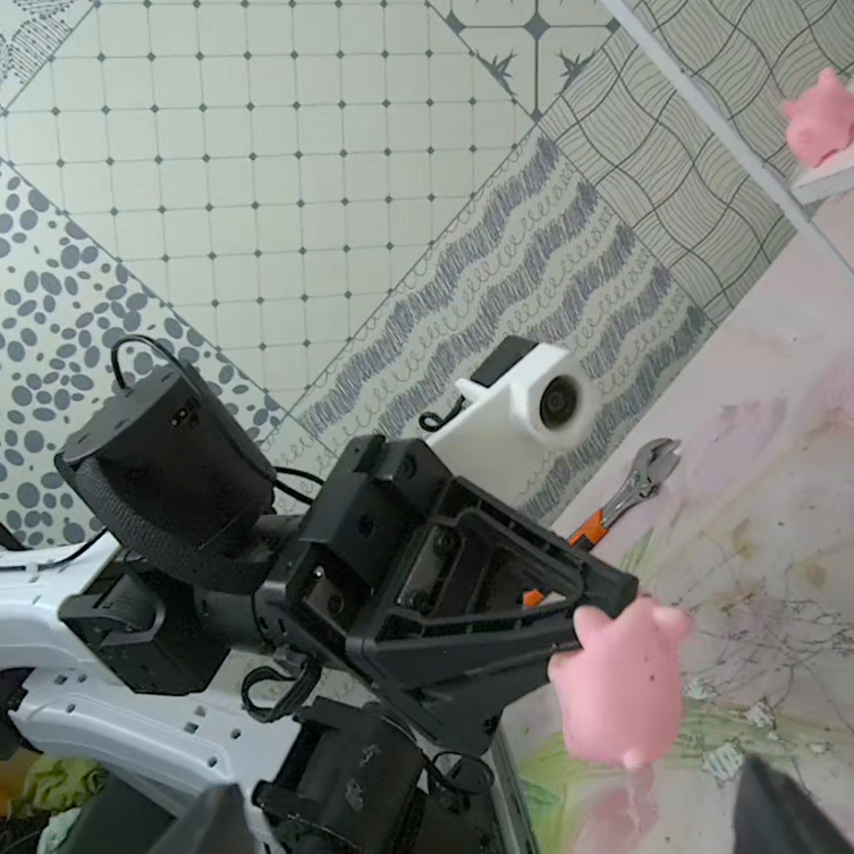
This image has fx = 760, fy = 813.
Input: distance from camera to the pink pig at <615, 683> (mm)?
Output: 195 millimetres
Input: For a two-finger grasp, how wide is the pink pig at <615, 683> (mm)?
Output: 35 millimetres
